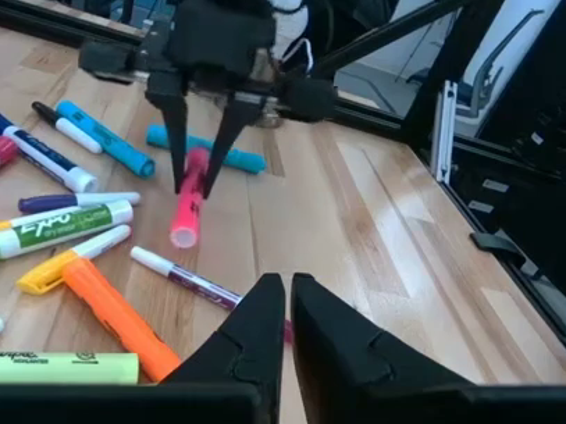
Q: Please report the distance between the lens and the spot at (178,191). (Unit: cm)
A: The camera is 34.3 centimetres from the spot at (178,191).
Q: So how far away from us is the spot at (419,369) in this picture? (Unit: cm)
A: That's 6.4 centimetres.
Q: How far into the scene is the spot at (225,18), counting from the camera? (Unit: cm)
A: Approximately 26.9 centimetres.
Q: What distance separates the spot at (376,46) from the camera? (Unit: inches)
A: The depth is 24.4 inches.
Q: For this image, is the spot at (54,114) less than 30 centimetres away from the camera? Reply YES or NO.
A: NO
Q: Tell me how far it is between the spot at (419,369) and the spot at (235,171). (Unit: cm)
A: ~39.2 centimetres
